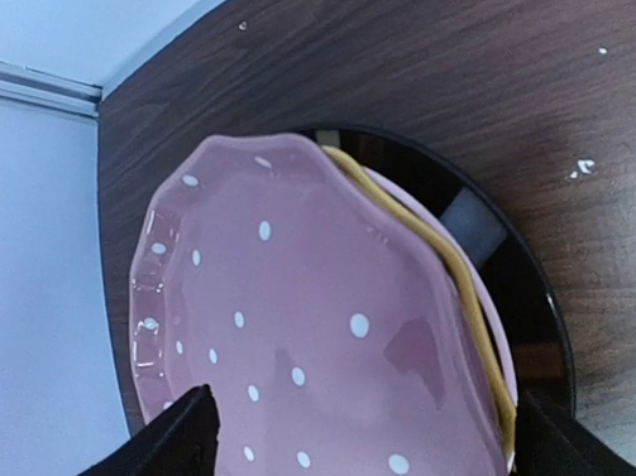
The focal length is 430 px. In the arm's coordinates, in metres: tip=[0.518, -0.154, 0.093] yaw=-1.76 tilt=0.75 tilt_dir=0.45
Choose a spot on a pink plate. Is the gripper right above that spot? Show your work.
Pink plate: at (283, 293)
Going straight down, the gripper lands at: (401, 394)
Gap right in the image ≈ -0.045 m
Gap up in the image ≈ 0.027 m
Image right, in the arm's axes = (cos(yaw), sin(yaw)) = (cos(-1.76), sin(-1.76)) = (-0.188, -0.982)
Image up, in the arm's axes = (-sin(yaw), cos(yaw)) = (0.982, -0.188)
Move = gap right * image right + gap up * image up = -0.045 * (-0.188, -0.982) + 0.027 * (0.982, -0.188) = (0.035, 0.039) m
Goal = tip + move = (0.518, -0.154) + (0.035, 0.039) = (0.553, -0.115) m
Length of the move = sqrt(0.035^2 + 0.039^2) = 0.052 m
Lined up (within 0.02 m)? 0.052 >= 0.02, so no
